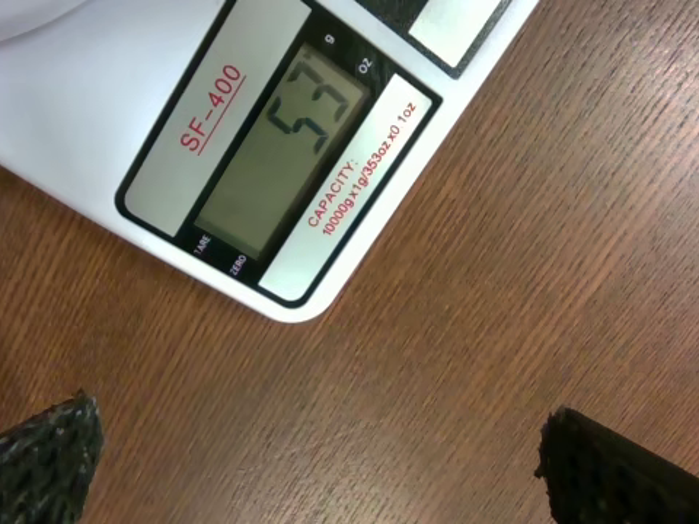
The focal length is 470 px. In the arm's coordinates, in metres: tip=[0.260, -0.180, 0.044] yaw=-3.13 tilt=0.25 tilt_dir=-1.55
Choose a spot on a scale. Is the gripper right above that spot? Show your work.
Scale: at (230, 124)
Where the gripper would land: (328, 335)
Offset right in the image ≈ -0.024 m
Offset up in the image ≈ 0.062 m
Image right, in the arm's axes = (cos(yaw), sin(yaw)) = (cos(-3.13), sin(-3.13)) = (-1.000, -0.012)
Image up, in the arm's axes = (-sin(yaw), cos(yaw)) = (0.012, -1.000)
Move = offset right × image right + offset up × image up = -0.024 × (-1.000, -0.012) + 0.062 × (0.012, -1.000) = (0.025, -0.062) m
New position = tip + move = (0.260, -0.180) + (0.025, -0.062) = (0.285, -0.242) m
Distance to move = √(0.025² + (-0.062)²) = 0.067 m
Lined up (within 0.02 m)? 0.067 ≥ 0.02, so no
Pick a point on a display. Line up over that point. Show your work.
Display: at (310, 111)
Where the gripper would land: (328, 335)
Offset right in the image ≈ -0.005 m
Offset up in the image ≈ 0.065 m
Image right, in the arm's axes = (cos(yaw), sin(yaw)) = (cos(-3.13), sin(-3.13)) = (-1.000, -0.012)
Image up, in the arm's axes = (-sin(yaw), cos(yaw)) = (0.012, -1.000)
Move = offset right × image right + offset up × image up = -0.005 × (-1.000, -0.012) + 0.065 × (0.012, -1.000) = (0.006, -0.065) m
New position = tip + move = (0.260, -0.180) + (0.006, -0.065) = (0.266, -0.245) m
Distance to move = √(0.006² + (-0.065)²) = 0.065 m
Already lined up (within 0.02 m)? 0.065 ≥ 0.02, so no
